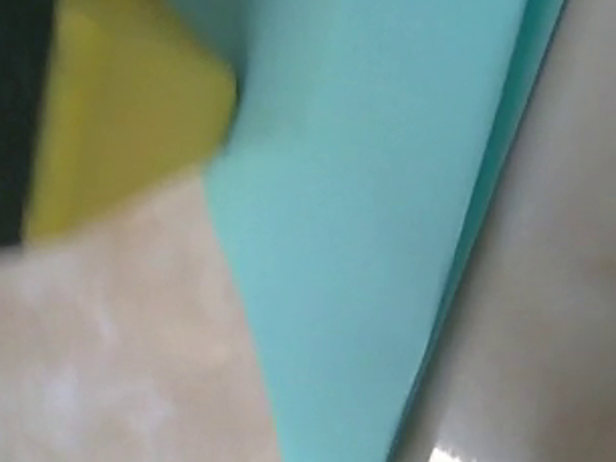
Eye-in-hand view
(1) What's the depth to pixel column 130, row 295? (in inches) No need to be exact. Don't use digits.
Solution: six inches
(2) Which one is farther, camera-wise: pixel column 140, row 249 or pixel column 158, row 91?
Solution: pixel column 140, row 249
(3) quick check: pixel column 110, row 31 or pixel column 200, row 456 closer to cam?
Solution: pixel column 110, row 31
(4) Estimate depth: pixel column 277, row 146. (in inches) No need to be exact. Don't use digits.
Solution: five inches
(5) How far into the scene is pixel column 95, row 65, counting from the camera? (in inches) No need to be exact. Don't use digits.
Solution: four inches
